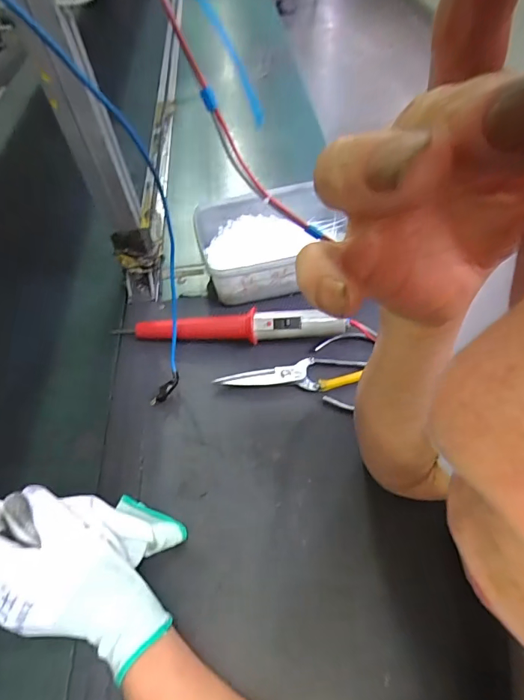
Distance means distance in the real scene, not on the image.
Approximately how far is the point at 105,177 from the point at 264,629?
480mm

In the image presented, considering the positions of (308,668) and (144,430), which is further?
(144,430)

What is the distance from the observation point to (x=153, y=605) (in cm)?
31.9

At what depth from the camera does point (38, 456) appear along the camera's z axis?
43.2 centimetres

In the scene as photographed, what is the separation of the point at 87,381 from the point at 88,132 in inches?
10.50

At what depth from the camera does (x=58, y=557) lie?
301 mm

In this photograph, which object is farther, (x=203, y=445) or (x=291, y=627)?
(x=203, y=445)

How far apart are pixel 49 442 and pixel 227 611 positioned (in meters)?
0.249

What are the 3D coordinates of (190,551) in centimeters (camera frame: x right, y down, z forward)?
(-6.3, 17.7, 36.7)

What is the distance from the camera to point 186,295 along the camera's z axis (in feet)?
1.846

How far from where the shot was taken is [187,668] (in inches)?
11.45

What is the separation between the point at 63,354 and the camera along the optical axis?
1.662 feet

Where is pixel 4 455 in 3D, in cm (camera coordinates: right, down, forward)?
(-27.2, 11.1, 44.0)

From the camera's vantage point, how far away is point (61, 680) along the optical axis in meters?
0.323

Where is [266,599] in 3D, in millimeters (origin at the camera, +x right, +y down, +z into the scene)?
(4, 206, 345)

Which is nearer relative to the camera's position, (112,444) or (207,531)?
(207,531)

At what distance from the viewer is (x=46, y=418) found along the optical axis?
0.460 meters

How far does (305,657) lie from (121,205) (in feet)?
1.648

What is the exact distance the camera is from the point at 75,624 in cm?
29.6

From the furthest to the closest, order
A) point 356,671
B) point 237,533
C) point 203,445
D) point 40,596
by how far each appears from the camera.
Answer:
point 203,445, point 237,533, point 356,671, point 40,596

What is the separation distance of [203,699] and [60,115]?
0.507 metres

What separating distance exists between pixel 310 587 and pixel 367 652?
6.0 centimetres

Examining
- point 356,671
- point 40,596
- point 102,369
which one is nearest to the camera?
point 40,596
